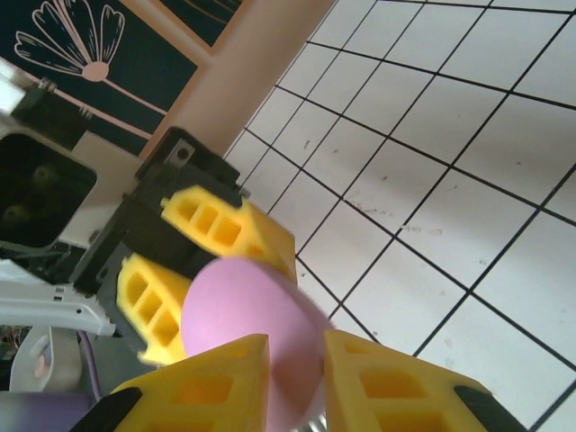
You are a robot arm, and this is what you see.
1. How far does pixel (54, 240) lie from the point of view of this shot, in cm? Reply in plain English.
Its depth is about 14.6 cm.
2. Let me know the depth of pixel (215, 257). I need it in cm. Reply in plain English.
I'd estimate 19.8 cm.
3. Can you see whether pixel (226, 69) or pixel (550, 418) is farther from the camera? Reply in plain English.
Pixel (226, 69) is further away.
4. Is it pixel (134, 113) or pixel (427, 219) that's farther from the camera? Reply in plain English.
That's pixel (134, 113).
